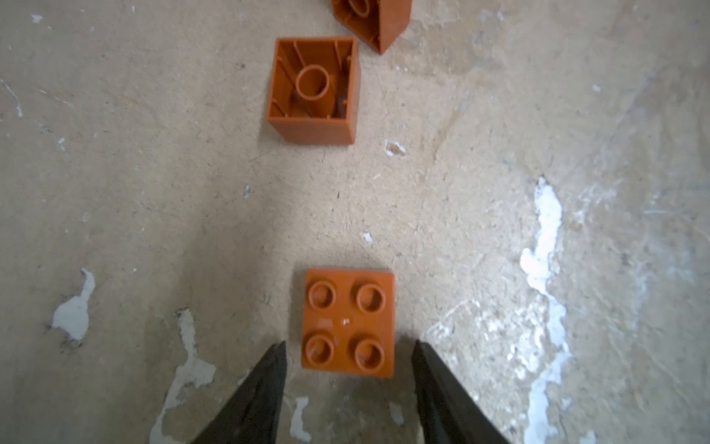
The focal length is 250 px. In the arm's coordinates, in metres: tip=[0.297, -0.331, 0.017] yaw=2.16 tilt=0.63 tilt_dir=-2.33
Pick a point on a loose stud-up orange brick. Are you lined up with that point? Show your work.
Loose stud-up orange brick: at (349, 322)
Spot straight below the gripper: (352, 358)
Error right in the picture ≈ 0.002 m
Error up in the picture ≈ 0.016 m
Picture right, in the arm's axes = (cos(yaw), sin(yaw)) = (cos(2.16), sin(2.16)) = (-0.556, 0.831)
Picture up, in the arm's axes = (-sin(yaw), cos(yaw)) = (-0.831, -0.556)
Move = error right × picture right + error up × picture up = 0.002 × (-0.556, 0.831) + 0.016 × (-0.831, -0.556) = (-0.014, -0.007) m
Goal = tip + move = (0.297, -0.331) + (-0.014, -0.007) = (0.283, -0.338) m
Length of the move = √((-0.014)² + (-0.007)²) = 0.016 m
Lined up (within 0.02 m)? 0.016 < 0.02, so yes
